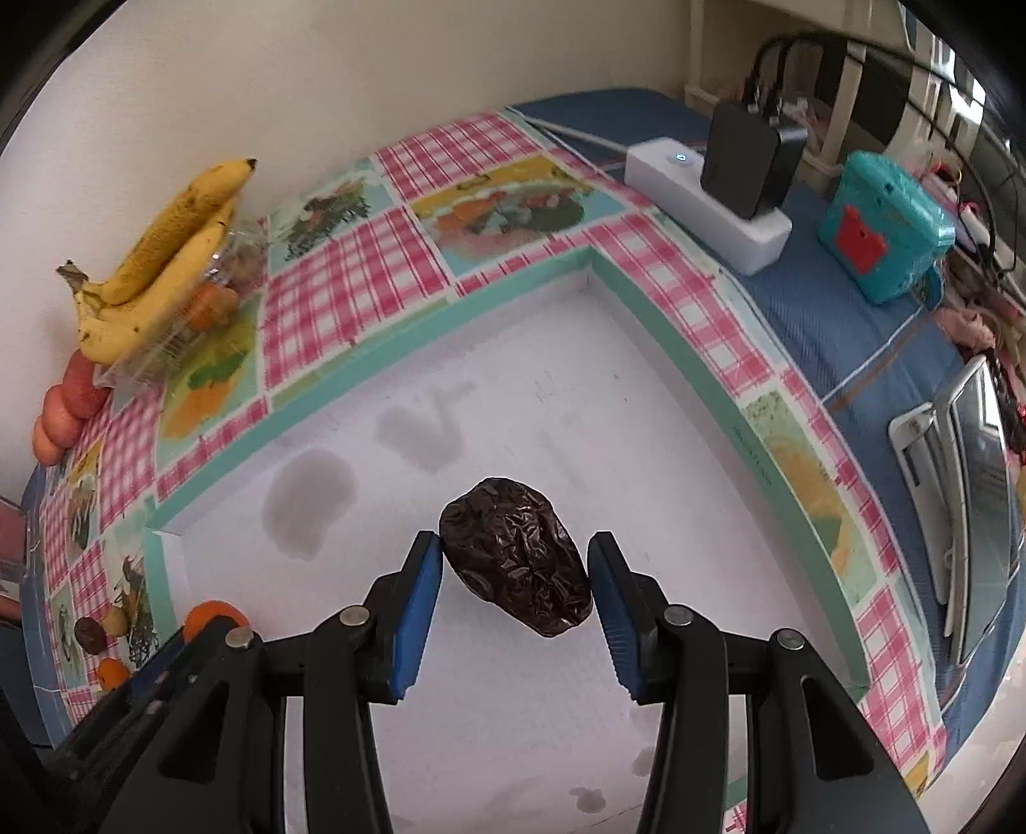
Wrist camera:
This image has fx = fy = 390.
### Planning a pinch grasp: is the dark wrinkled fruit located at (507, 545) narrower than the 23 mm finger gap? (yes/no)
No

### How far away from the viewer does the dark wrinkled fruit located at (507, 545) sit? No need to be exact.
105 mm

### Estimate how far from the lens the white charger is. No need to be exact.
193 mm

